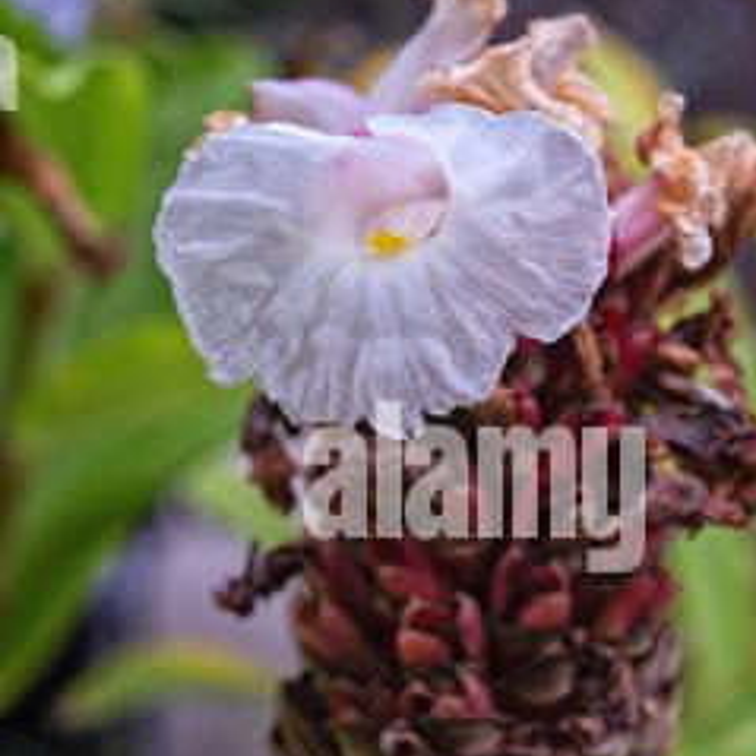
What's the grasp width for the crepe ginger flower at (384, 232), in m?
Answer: 0.053 metres
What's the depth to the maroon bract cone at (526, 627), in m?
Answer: 0.401 metres
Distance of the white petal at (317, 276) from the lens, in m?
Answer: 0.353 metres
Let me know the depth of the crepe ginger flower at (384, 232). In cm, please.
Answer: 35.3 centimetres
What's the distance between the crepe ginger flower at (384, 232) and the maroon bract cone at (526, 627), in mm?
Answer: 73 millimetres
